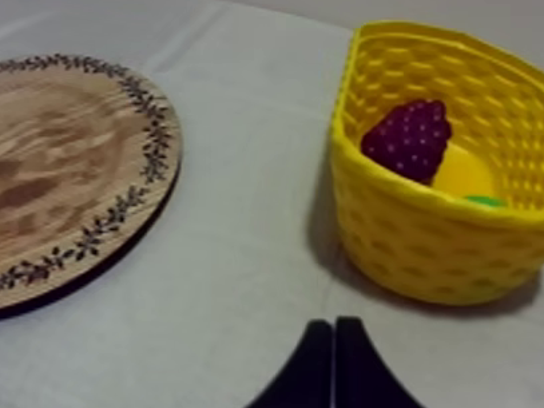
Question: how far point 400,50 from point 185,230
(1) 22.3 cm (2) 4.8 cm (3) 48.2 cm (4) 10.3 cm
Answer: 1

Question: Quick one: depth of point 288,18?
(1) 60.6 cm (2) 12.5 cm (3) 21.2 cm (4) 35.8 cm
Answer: 1

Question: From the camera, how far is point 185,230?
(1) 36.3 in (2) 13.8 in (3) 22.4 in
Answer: 2

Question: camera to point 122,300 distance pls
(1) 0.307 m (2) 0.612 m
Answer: 1

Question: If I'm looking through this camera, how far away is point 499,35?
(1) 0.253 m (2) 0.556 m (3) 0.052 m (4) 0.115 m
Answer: 2

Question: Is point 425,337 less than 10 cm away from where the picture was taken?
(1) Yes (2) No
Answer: 2

